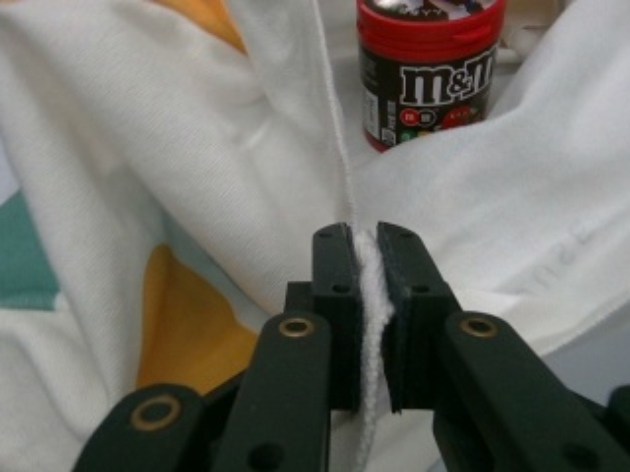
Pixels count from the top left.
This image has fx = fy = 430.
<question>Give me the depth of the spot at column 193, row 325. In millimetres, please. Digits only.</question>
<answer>169</answer>
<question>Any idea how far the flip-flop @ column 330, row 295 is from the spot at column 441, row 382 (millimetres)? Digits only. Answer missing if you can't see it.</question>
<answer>missing</answer>
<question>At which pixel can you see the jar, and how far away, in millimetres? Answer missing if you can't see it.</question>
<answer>column 428, row 67, 177 mm</answer>
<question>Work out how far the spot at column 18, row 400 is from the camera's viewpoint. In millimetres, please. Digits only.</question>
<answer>156</answer>
